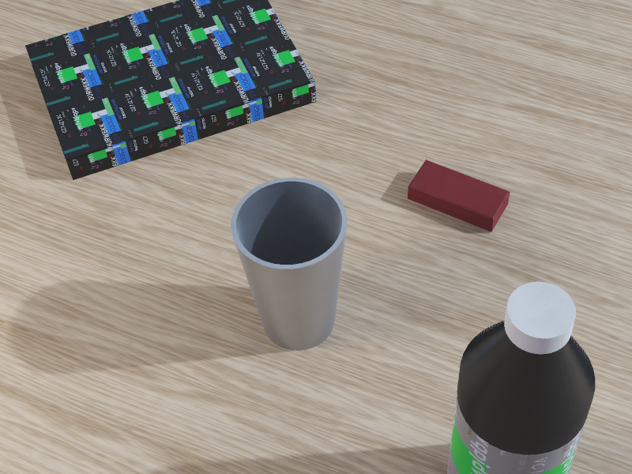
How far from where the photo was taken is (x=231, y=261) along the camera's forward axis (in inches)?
29.23

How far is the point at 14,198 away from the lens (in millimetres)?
784

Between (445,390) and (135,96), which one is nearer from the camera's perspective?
(445,390)

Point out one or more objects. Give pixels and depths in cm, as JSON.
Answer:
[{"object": "cup", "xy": [292, 238], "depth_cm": 68.4}, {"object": "book", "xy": [167, 79], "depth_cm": 82.1}]

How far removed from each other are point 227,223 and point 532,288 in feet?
1.040

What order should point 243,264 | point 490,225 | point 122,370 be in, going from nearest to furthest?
1. point 243,264
2. point 122,370
3. point 490,225

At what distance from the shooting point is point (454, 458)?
58.1 cm

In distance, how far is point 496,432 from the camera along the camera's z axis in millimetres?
516

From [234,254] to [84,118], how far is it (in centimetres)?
16.0

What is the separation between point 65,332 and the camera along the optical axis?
0.713 metres

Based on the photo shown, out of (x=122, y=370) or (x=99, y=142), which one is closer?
(x=122, y=370)

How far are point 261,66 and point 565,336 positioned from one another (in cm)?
41.4

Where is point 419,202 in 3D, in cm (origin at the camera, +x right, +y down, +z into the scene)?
(7.2, -2.4, 76.4)

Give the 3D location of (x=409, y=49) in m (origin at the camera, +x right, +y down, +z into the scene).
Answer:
(0.073, -0.147, 0.861)

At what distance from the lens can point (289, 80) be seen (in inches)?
32.09

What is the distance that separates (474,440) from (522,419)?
0.040 m

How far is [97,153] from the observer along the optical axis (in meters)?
0.782

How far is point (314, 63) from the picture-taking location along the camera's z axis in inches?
33.68
